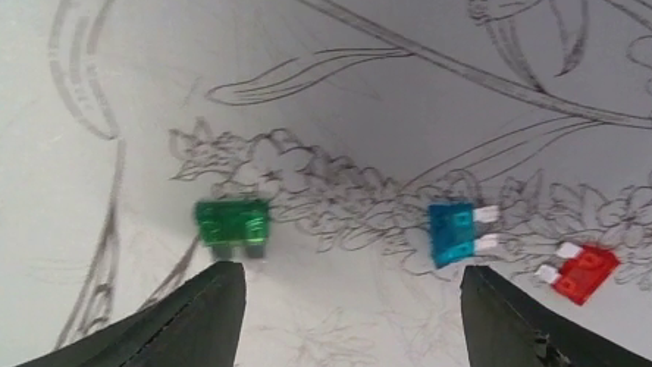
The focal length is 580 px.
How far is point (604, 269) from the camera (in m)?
0.170
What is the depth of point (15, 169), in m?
0.137
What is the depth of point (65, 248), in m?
0.150
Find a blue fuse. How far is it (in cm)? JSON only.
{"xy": [453, 222], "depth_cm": 15.6}
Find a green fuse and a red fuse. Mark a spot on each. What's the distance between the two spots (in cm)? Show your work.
Green fuse: pixel (231, 222), depth ≈ 15.0 cm
Red fuse: pixel (589, 266), depth ≈ 17.0 cm
Difference in the image plane ≈ 10.2 cm
Depth difference = 17.0 − 15.0 = 2.0 cm
Total distance = √(difference in the image plane² + depth difference²) = √(10.2² + 2.0²) = 10.4 cm
